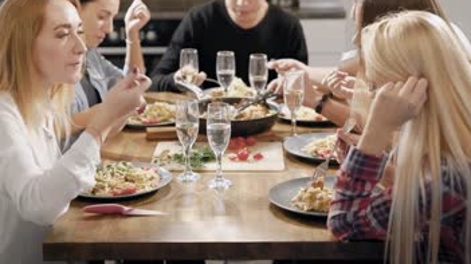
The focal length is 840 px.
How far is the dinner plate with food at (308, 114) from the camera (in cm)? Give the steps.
Edge pixels: (278, 114), (331, 123)
Physical span ≈ 18.4 cm
Apparent span = sqrt((331 - 278)^2 + (123 - 114)^2) = 54 px
Depth = focal length * physical span / apparent span = 840 * 18.4 / 54 = 286.2 cm
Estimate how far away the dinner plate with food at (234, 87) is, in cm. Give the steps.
Edge pixels: (205, 90), (254, 91)
Physical span ≈ 18.2 cm
Apparent span = sqrt((254 - 205)^2 + (91 - 90)^2) = 49 px
Depth = focal length * physical span / apparent span = 840 * 18.2 / 49 = 312.0 cm
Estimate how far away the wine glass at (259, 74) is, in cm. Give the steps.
Edge pixels: (258, 53), (258, 94)
Physical span ≈ 14.6 cm
Apparent span = 94 - 53 = 41 px
Depth = focal length * physical span / apparent span = 840 * 14.6 / 41 = 299.1 cm
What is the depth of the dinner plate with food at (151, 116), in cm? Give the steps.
Edge pixels: (128, 118), (175, 112)
Physical span ≈ 15.7 cm
Apparent span = sqrt((175 - 128)^2 + (118 - 112)^2) = 47 px
Depth = focal length * physical span / apparent span = 840 * 15.7 / 47 = 280.6 cm
